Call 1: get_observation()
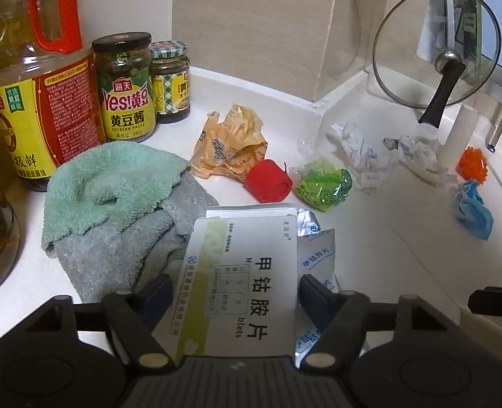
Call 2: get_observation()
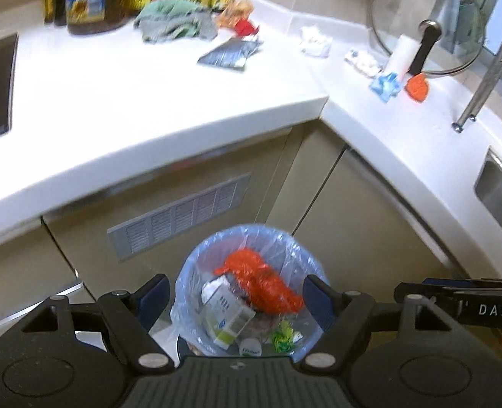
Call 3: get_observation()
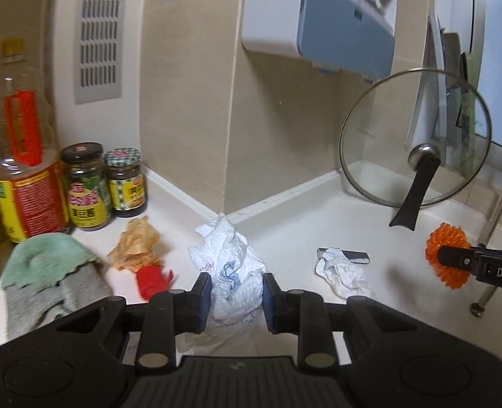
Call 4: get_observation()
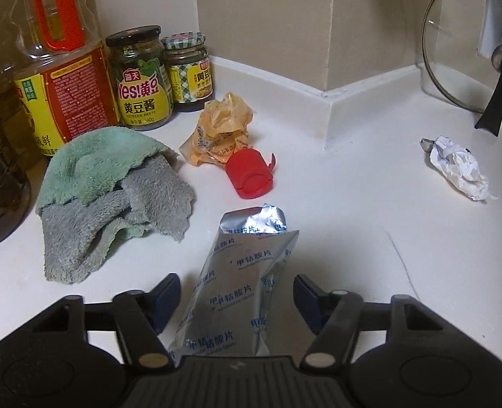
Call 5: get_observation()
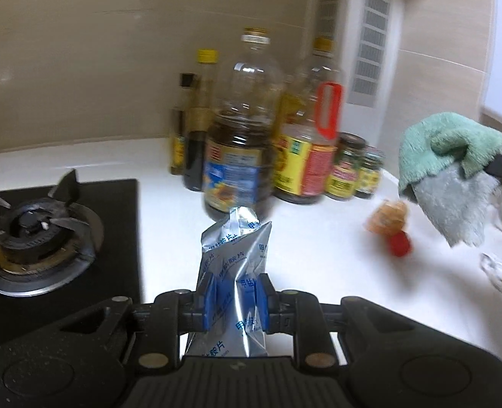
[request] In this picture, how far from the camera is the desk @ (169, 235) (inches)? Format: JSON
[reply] {"value_in": 15.5}
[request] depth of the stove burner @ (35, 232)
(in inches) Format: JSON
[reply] {"value_in": 11.5}
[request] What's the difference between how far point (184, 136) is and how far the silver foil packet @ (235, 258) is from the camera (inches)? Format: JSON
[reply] {"value_in": 12.6}
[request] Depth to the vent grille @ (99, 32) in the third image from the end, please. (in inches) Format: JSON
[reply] {"value_in": 12.9}
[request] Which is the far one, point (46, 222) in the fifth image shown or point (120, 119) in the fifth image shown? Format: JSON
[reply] {"value": "point (120, 119) in the fifth image shown"}
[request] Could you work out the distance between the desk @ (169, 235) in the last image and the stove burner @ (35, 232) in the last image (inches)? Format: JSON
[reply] {"value_in": 7.5}
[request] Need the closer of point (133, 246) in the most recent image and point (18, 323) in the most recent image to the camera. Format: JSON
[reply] {"value": "point (18, 323) in the most recent image"}
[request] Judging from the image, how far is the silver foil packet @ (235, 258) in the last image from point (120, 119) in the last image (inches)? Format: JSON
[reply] {"value_in": 19.6}
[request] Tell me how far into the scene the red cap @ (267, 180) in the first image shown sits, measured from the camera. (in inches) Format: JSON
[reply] {"value_in": 9.6}
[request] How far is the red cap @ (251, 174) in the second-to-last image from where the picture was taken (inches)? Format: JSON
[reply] {"value_in": 9.0}
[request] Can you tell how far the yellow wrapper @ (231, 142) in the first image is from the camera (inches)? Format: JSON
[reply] {"value_in": 9.3}
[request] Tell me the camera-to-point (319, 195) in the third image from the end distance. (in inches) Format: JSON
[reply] {"value_in": 20.5}
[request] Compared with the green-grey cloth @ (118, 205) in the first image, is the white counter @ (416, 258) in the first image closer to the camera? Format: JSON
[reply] {"value": false}
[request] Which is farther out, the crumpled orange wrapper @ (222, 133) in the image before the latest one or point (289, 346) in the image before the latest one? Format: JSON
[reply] {"value": "crumpled orange wrapper @ (222, 133) in the image before the latest one"}
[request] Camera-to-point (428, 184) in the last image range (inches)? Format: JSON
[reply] {"value_in": 8.7}
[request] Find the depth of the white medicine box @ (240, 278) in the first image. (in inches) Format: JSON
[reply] {"value_in": 5.7}
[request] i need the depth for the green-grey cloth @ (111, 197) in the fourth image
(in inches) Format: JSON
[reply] {"value_in": 7.6}
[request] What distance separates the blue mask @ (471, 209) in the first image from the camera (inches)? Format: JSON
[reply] {"value_in": 10.4}
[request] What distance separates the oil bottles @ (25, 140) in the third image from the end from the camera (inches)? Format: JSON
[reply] {"value_in": 10.3}
